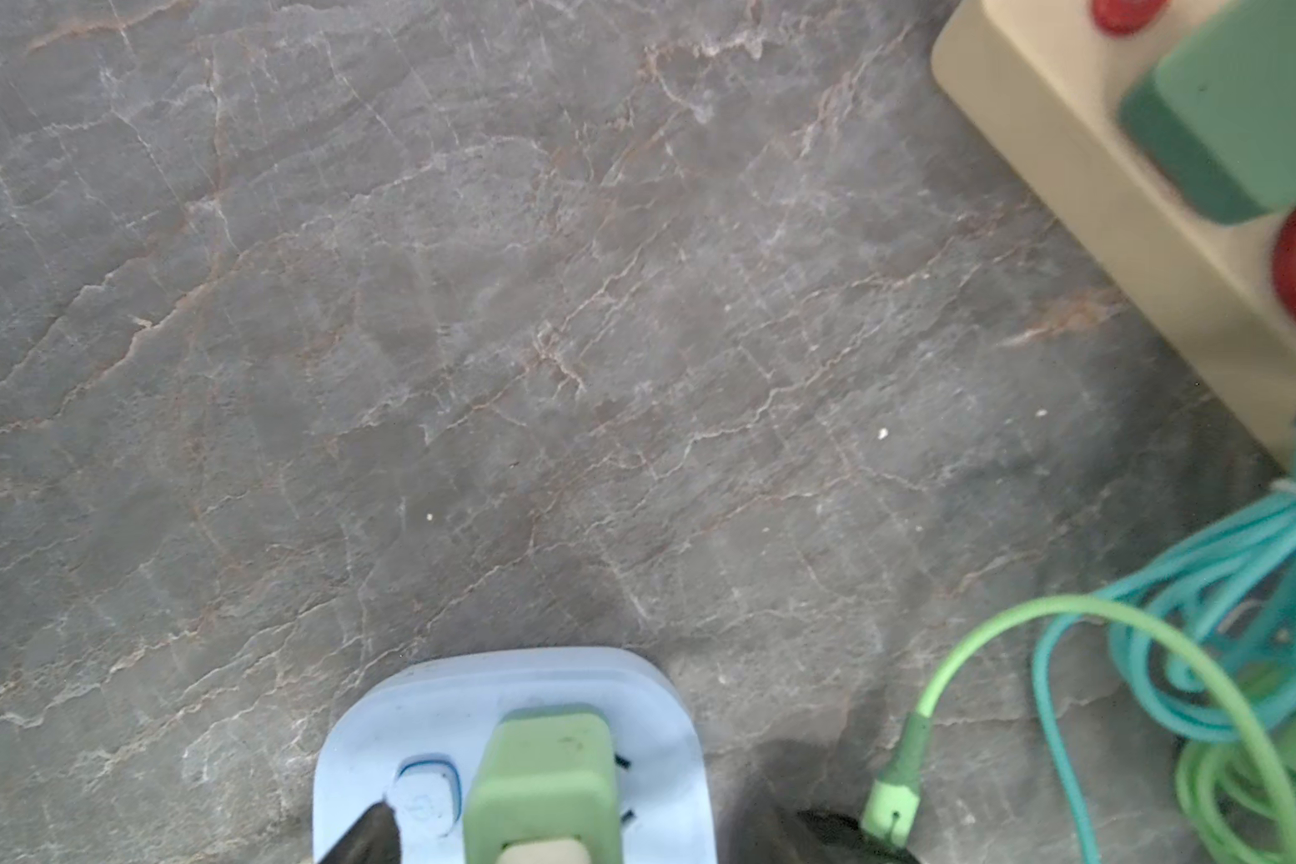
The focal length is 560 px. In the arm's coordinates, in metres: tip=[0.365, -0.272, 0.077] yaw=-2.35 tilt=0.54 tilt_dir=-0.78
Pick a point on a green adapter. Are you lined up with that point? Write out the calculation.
Green adapter: at (545, 806)
Spot straight below the gripper: (579, 821)
Offset right in the picture: about -0.006 m
Offset up in the picture: about 0.002 m
Picture right, in the arm's axes = (cos(yaw), sin(yaw)) = (cos(-2.35), sin(-2.35)) = (-0.703, -0.711)
Picture up, in the arm's axes = (-sin(yaw), cos(yaw)) = (0.711, -0.703)
Move = offset right * picture right + offset up * picture up = -0.006 * (-0.703, -0.711) + 0.002 * (0.711, -0.703) = (0.006, 0.003) m
Goal = tip + move = (0.365, -0.272) + (0.006, 0.003) = (0.371, -0.269) m
Length of the move = sqrt(0.006^2 + 0.003^2) = 0.007 m
Lined up (within 0.02 m)? 0.007 < 0.02, so yes
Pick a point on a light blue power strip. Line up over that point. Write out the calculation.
Light blue power strip: at (685, 780)
Spot straight below the gripper: (579, 821)
Offset right in the picture: about 0.025 m
Offset up in the picture: about -0.010 m (as if seen from straight overhead; perspective puts the point's pixel above the landing spot)
Picture right, in the arm's axes = (cos(yaw), sin(yaw)) = (cos(-2.35), sin(-2.35)) = (-0.703, -0.711)
Picture up, in the arm's axes = (-sin(yaw), cos(yaw)) = (0.711, -0.703)
Move = offset right * picture right + offset up * picture up = 0.025 * (-0.703, -0.711) + (-0.010) * (0.711, -0.703) = (-0.025, -0.011) m
Goal = tip + move = (0.365, -0.272) + (-0.025, -0.011) = (0.340, -0.283) m
Length of the move = sqrt((-0.025)^2 + (-0.011)^2) = 0.027 m
Lined up to begin with (within 0.02 m)? 0.027 >= 0.02, so no
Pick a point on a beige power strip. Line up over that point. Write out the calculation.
Beige power strip: at (1137, 215)
Spot straight below the gripper: (579, 821)
Offset right in the picture: about 0.146 m
Offset up in the picture: about 0.125 m
Picture right, in the arm's axes = (cos(yaw), sin(yaw)) = (cos(-2.35), sin(-2.35)) = (-0.703, -0.711)
Picture up, in the arm's axes = (-sin(yaw), cos(yaw)) = (0.711, -0.703)
Move = offset right * picture right + offset up * picture up = 0.146 * (-0.703, -0.711) + 0.125 * (0.711, -0.703) = (-0.014, -0.192) m
Goal = tip + move = (0.365, -0.272) + (-0.014, -0.192) = (0.351, -0.464) m
Length of the move = sqrt((-0.014)^2 + (-0.192)^2) = 0.193 m
Lined up to begin with (within 0.02 m)? 0.193 >= 0.02, so no
